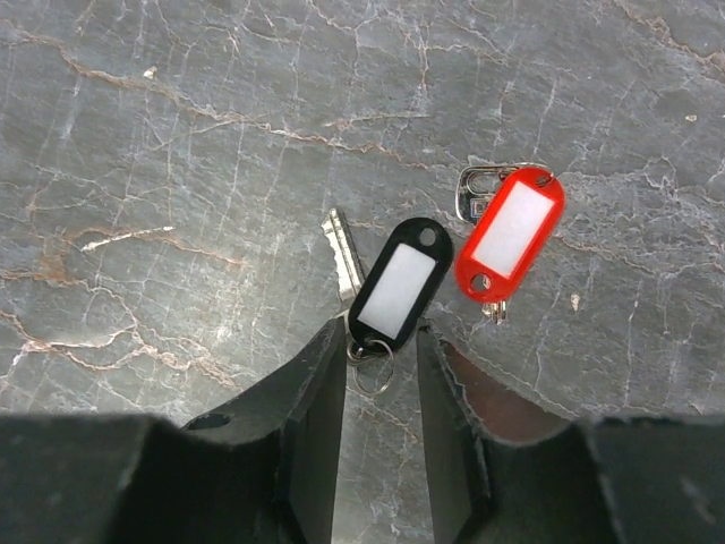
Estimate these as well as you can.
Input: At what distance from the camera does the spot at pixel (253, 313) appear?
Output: 0.169 m
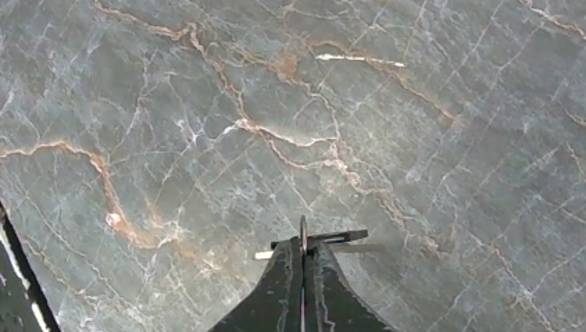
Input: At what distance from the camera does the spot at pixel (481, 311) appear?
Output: 0.196 m
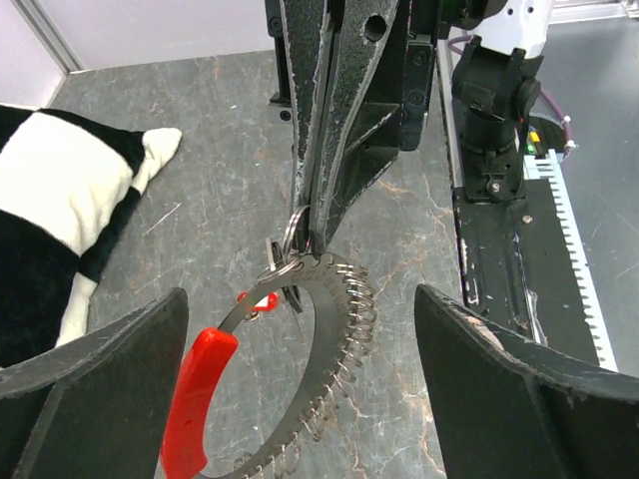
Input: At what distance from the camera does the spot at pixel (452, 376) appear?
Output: 0.111 m
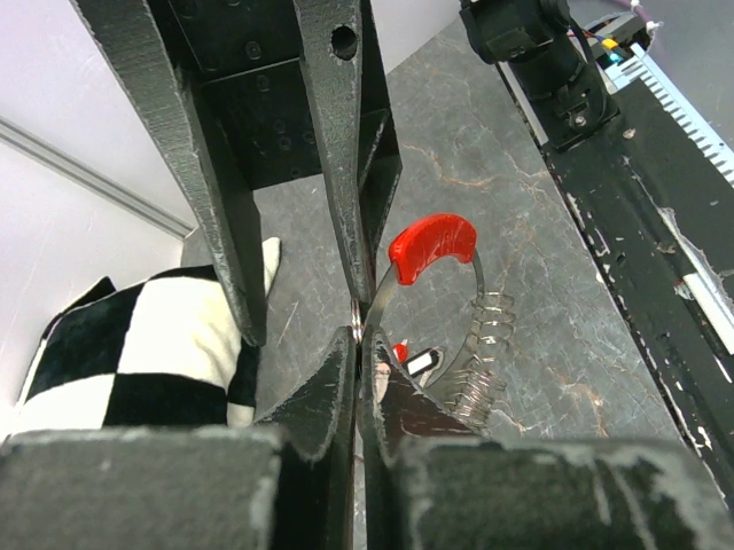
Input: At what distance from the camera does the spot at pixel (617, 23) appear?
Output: 0.536 m
